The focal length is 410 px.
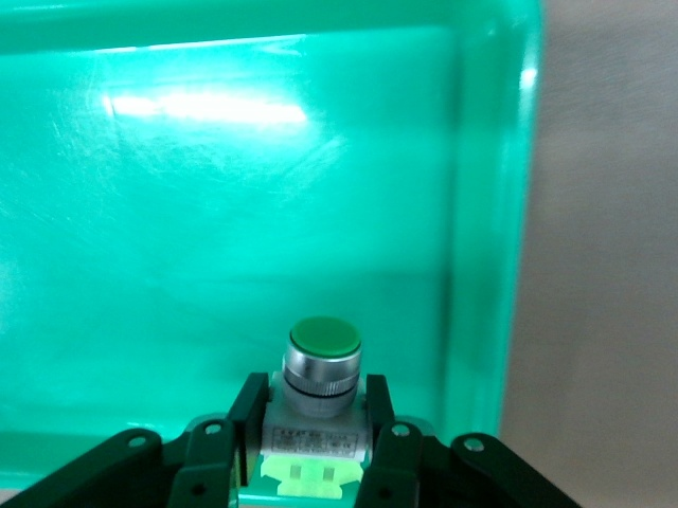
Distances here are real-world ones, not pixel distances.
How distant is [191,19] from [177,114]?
3.8 cm

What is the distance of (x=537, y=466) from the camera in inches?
9.01

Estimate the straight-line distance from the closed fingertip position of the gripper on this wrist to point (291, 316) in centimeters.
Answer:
5.4

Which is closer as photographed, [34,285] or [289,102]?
[289,102]

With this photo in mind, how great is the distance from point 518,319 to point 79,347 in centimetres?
23.2

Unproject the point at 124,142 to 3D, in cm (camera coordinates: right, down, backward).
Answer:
(-9.6, -5.1, -18.0)

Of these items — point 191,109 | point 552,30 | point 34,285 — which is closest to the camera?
point 552,30

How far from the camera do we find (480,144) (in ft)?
0.51

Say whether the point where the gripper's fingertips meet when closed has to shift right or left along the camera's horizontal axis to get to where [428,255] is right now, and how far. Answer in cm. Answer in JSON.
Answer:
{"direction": "right", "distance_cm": 4.9}

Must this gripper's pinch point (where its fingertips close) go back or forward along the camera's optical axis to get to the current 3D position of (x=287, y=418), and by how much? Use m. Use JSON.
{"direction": "back", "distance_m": 0.026}

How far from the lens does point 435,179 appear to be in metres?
0.17

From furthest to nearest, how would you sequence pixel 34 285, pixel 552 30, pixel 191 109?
1. pixel 34 285
2. pixel 191 109
3. pixel 552 30

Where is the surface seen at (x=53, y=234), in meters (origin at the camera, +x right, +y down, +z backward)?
(-0.142, -0.012, -0.200)

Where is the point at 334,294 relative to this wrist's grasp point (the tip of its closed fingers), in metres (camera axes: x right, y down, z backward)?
(0.006, -0.045, -0.034)

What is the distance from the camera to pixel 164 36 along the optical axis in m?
0.16

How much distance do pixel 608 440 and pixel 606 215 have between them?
0.419 ft

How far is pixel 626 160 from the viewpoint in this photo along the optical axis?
16.4cm

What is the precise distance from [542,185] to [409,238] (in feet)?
0.20

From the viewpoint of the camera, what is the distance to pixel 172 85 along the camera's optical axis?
0.553ft

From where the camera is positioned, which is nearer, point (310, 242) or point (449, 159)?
point (449, 159)

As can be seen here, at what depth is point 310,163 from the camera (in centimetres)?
17.6

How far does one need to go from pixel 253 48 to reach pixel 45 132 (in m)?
0.10

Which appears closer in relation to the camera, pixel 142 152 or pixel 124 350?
pixel 142 152

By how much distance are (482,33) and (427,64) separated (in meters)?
0.02

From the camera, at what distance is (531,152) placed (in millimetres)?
167

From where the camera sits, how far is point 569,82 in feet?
0.51

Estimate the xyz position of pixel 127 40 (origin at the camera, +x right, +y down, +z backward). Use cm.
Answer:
(-8.5, -8.6, -16.1)
